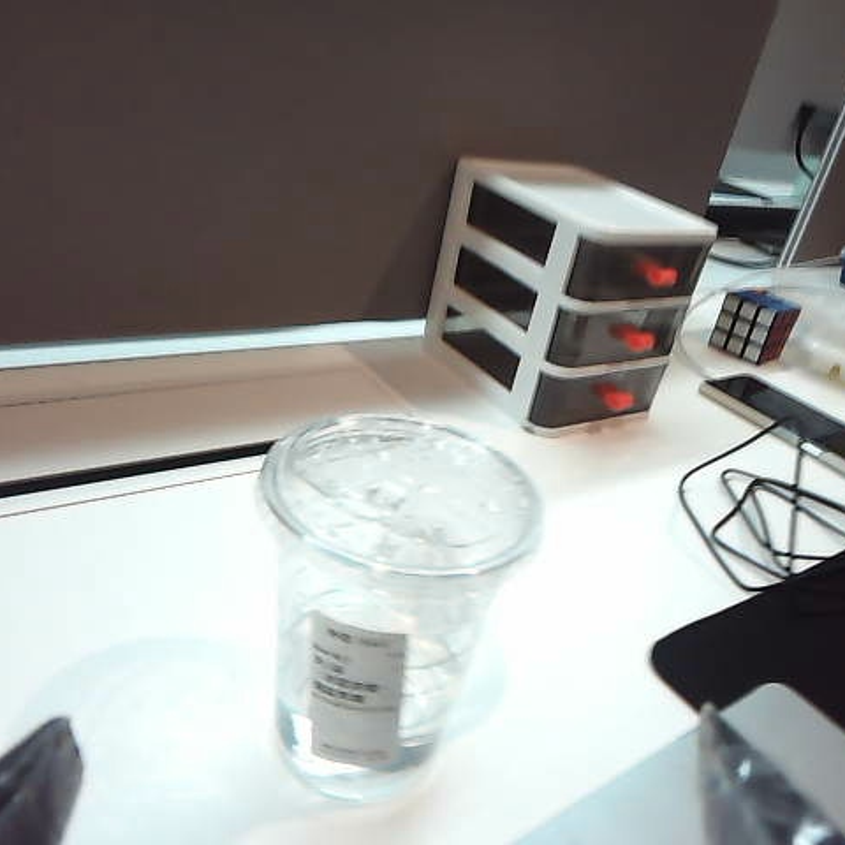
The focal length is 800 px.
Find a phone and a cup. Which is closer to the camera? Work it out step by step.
Phone: at (800, 428), depth ≈ 66.3 cm
Cup: at (396, 601), depth ≈ 23.9 cm
Depths: 23.9 < 66.3
Closer: cup
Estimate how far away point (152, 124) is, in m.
0.474
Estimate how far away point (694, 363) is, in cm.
77.6
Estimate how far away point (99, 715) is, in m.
0.303
